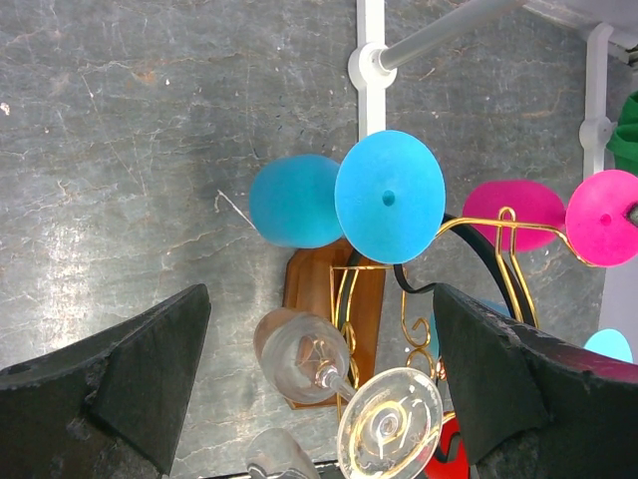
### How much distance separates the camera from the spot at pixel column 48, row 388?
It's about 2.5 inches away.

### Which of the two, the spot at pixel column 322, row 81 or the spot at pixel column 38, row 367, is further from the camera?
The spot at pixel column 322, row 81, I'd say.

### depth of the spot at pixel column 179, row 138
The depth is 16.2 inches.

### Camera-to-spot at pixel column 443, row 51 range?
Close to 21.7 inches.

